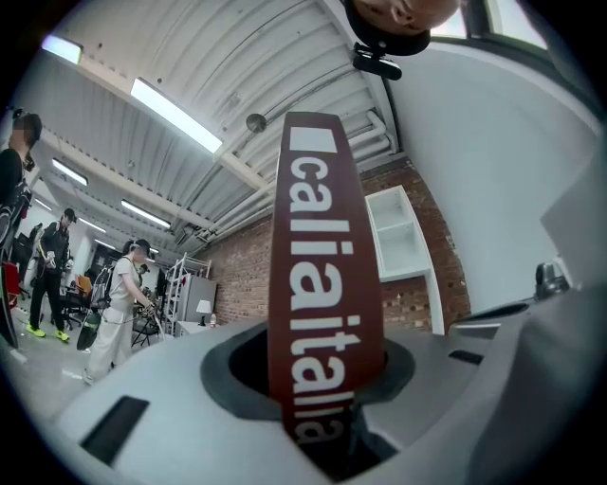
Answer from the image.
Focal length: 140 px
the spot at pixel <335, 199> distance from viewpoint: 0.077 metres
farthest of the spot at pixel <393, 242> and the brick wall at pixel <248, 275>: the brick wall at pixel <248, 275>
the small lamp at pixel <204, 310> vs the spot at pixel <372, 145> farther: the small lamp at pixel <204, 310>
